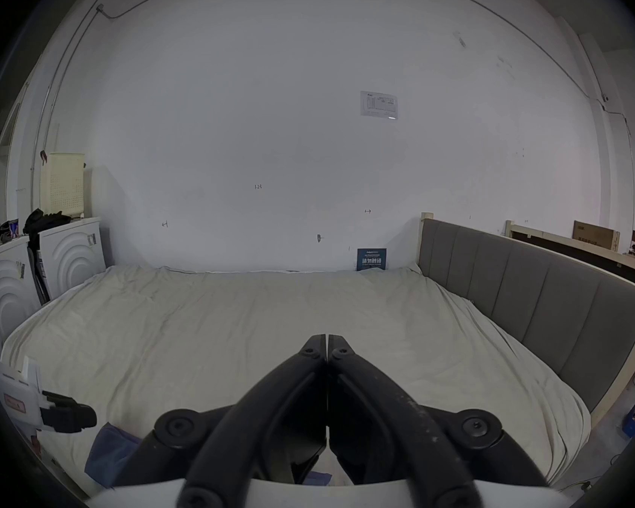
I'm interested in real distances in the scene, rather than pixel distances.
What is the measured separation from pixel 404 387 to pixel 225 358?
440 millimetres

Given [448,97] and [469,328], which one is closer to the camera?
[469,328]

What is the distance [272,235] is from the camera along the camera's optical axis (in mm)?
1175

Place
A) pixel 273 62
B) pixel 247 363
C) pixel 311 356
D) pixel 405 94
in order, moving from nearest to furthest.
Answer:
1. pixel 311 356
2. pixel 247 363
3. pixel 273 62
4. pixel 405 94

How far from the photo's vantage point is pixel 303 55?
0.896 meters

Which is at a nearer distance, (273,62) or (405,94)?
(273,62)

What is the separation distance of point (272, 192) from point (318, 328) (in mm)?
780

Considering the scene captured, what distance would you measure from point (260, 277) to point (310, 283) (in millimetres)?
268

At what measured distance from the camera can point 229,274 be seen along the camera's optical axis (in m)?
1.094

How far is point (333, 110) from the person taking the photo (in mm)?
1007

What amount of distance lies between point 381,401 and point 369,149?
4.002ft

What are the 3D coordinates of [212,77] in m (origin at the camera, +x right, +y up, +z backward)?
(-0.666, 1.059, -0.902)

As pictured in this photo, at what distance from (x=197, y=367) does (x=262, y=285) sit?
554 mm

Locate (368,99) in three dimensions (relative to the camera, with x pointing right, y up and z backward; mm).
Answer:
(280, 883, -988)

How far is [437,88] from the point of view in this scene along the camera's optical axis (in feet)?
3.116

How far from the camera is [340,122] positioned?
1026 mm

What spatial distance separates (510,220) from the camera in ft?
3.861

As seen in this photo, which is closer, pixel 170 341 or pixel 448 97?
pixel 170 341

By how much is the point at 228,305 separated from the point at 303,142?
885mm

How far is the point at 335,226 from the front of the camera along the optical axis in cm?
117.3

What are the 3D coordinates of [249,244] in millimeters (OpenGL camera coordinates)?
(-385, 51, -1182)

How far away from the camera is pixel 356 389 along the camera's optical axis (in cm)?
6.6

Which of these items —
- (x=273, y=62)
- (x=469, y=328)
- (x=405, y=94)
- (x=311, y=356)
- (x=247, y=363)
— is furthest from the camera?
(x=405, y=94)
